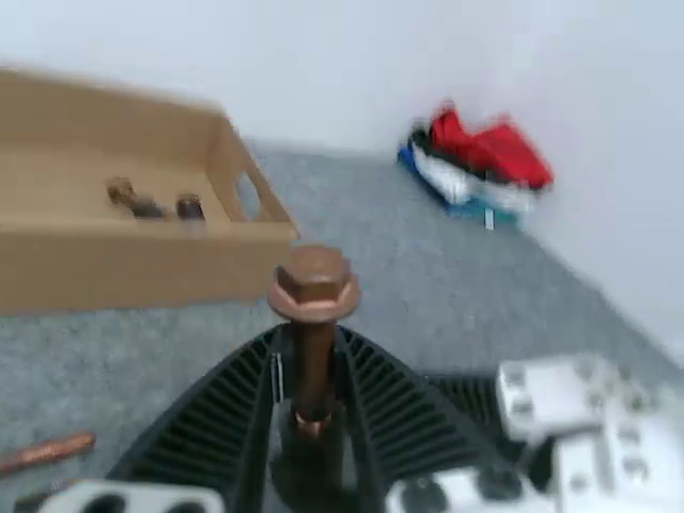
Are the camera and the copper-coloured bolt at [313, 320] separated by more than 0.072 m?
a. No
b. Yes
b. Yes

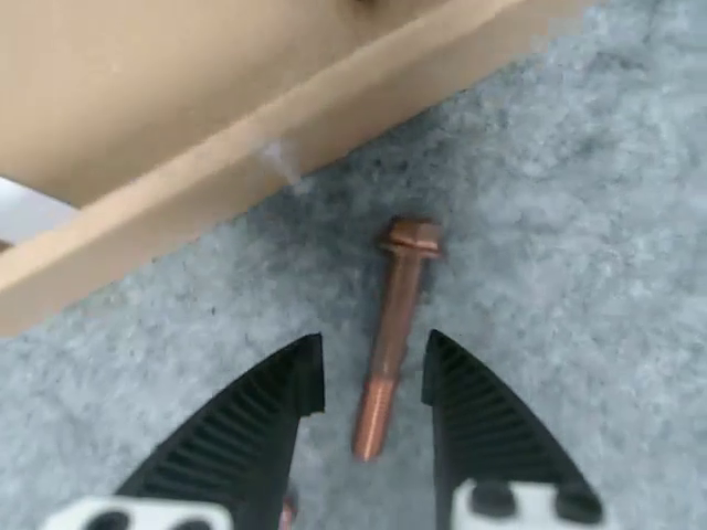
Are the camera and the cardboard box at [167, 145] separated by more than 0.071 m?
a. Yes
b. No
a. Yes

